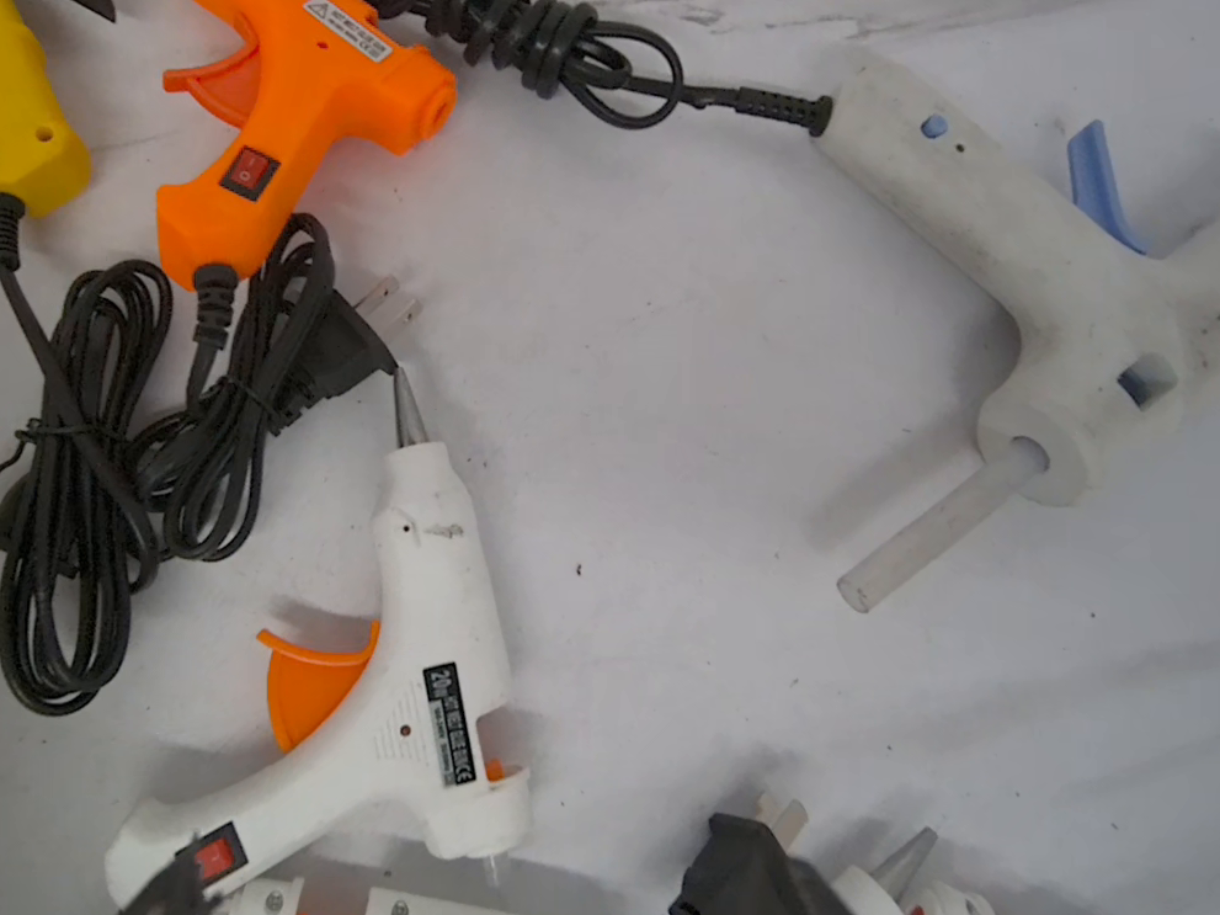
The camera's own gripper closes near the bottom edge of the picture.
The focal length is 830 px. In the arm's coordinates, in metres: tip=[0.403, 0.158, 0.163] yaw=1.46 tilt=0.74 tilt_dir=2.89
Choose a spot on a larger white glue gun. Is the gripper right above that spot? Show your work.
Larger white glue gun: pixel (376, 718)
Going straight down, the gripper lands at: (430, 774)
Error right in the image ≈ -0.014 m
Error up in the image ≈ 0.012 m
Image right, in the arm's axes = (cos(yaw), sin(yaw)) = (cos(1.46), sin(1.46)) = (0.111, 0.994)
Image up, in the arm's axes = (-sin(yaw), cos(yaw)) = (-0.994, 0.111)
Move = error right × image right + error up × image up = -0.014 × (0.111, 0.994) + 0.012 × (-0.994, 0.111) = (-0.013, -0.013) m
Target = tip + move = (0.403, 0.158) + (-0.013, -0.013) = (0.390, 0.145) m
Length of the move = √((-0.013)² + (-0.013)²) = 0.018 m
Lined up (within 0.02 m)? 0.018 < 0.02, so yes
